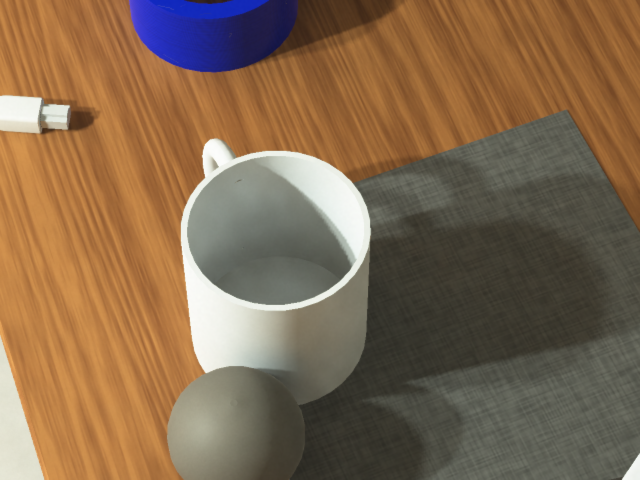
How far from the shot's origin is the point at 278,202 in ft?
3.205

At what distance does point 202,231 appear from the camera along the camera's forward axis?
95.8 cm

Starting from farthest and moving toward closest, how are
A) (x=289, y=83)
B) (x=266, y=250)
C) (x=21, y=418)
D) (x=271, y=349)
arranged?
1. (x=21, y=418)
2. (x=289, y=83)
3. (x=266, y=250)
4. (x=271, y=349)

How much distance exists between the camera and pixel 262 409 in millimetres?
906

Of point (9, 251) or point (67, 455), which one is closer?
point (67, 455)

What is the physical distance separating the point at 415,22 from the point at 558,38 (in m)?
0.082

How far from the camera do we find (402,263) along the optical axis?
3.358 ft

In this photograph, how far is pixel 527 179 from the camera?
1052mm

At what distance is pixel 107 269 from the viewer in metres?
1.022

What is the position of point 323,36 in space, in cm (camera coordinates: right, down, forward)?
(0.2, -11.7, 110.5)

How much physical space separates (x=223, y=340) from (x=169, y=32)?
0.215 meters

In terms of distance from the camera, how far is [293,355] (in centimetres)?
93.4

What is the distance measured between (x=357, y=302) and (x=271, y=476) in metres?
0.094

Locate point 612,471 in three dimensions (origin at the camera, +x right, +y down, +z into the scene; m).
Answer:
(0.145, 0.115, 0.959)

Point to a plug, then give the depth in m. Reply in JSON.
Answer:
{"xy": [31, 114], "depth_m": 1.059}

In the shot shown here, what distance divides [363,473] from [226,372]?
0.092 metres

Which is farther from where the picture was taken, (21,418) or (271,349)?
(21,418)

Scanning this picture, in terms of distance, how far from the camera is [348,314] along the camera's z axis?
36.68 inches
